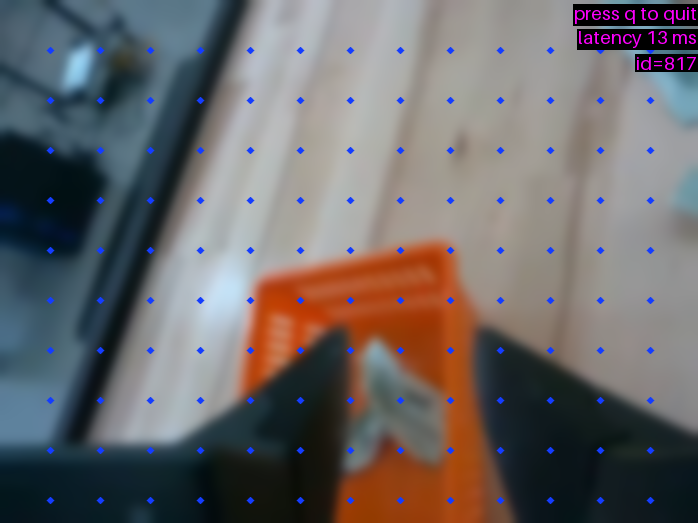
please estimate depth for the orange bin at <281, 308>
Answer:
0.250 m
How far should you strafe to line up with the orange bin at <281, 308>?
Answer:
left: 0.057 m
